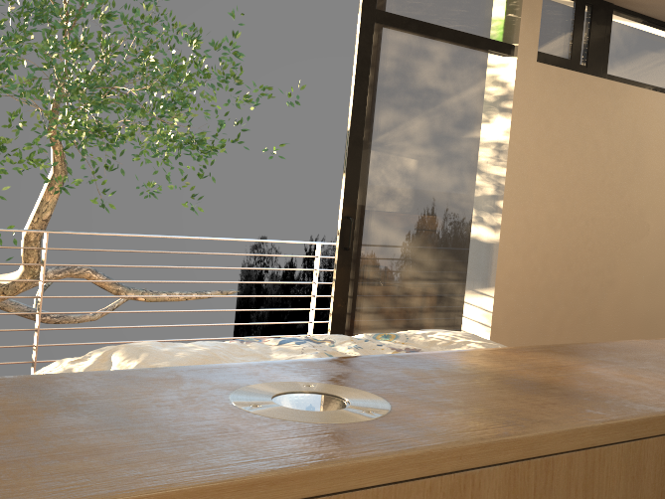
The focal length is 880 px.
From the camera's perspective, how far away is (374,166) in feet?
14.6

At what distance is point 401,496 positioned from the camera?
652 mm

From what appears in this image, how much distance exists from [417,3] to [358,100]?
0.64m

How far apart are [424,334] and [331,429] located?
9.02 feet

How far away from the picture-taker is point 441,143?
469 cm

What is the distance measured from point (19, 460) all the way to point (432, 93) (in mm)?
4212

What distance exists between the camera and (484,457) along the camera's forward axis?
0.70 meters

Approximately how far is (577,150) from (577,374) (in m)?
4.50

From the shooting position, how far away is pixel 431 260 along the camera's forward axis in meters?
4.75

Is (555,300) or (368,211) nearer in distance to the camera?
(368,211)

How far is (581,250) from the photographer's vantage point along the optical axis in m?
5.39

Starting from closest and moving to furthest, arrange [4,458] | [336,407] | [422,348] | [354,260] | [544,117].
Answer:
[4,458] < [422,348] < [354,260] < [544,117] < [336,407]

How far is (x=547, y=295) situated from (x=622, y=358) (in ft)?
13.9

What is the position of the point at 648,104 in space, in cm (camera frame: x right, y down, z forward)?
(210, -96, 561)

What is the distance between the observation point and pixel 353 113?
4.34 metres

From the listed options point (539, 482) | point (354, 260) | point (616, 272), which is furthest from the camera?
point (616, 272)

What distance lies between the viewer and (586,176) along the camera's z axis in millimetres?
5337

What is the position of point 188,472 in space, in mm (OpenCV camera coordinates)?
(-90, 141, 580)

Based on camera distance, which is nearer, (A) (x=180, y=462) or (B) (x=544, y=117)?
(A) (x=180, y=462)

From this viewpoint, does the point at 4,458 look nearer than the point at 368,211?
Yes

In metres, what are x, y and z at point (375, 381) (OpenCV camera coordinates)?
(0.04, 0.13, 0.88)

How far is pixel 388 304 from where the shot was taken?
4.61 metres

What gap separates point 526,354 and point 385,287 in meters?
3.50
